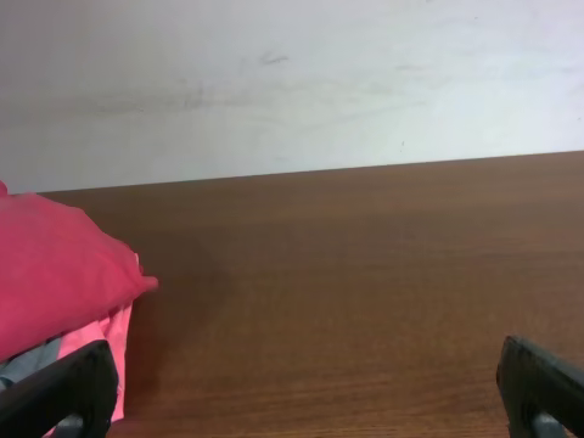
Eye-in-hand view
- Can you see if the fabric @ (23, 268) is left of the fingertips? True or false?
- True.
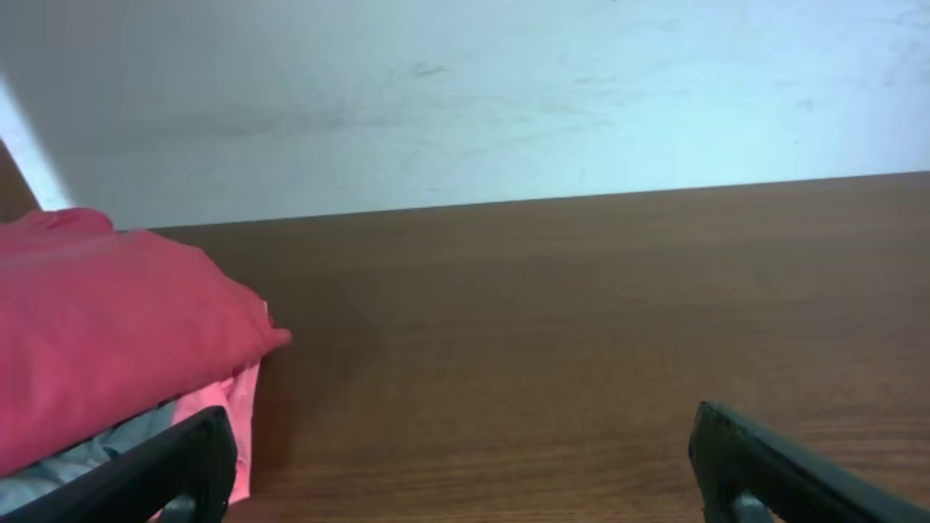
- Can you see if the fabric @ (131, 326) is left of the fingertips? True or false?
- True.
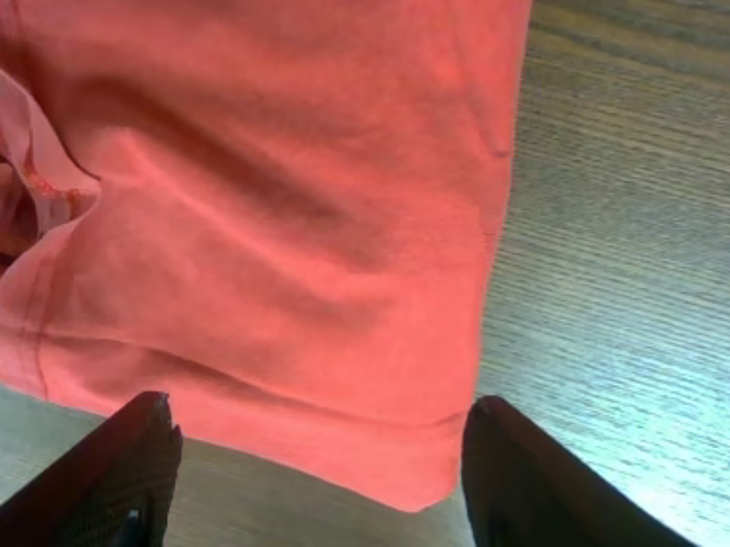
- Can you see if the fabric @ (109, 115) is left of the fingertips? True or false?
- True.
